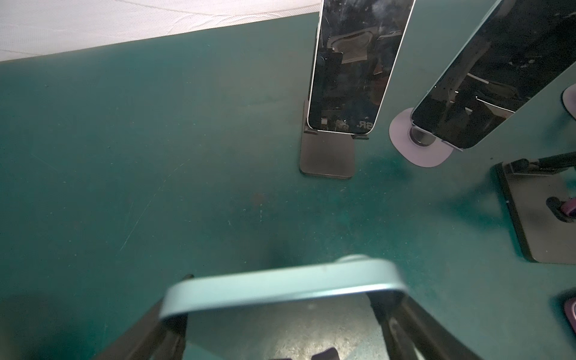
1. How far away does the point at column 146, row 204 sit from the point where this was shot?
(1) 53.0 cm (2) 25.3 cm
(2) 25.3 cm
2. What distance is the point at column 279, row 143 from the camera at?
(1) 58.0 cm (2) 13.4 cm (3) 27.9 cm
(3) 27.9 cm
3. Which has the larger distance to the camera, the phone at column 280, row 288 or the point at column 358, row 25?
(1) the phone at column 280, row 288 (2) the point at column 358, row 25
(2) the point at column 358, row 25
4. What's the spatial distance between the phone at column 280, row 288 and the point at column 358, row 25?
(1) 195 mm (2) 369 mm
(1) 195 mm
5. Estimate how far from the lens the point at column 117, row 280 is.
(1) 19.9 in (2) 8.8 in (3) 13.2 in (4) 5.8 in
(2) 8.8 in
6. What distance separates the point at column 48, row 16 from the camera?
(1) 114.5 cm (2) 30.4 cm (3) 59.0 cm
(2) 30.4 cm
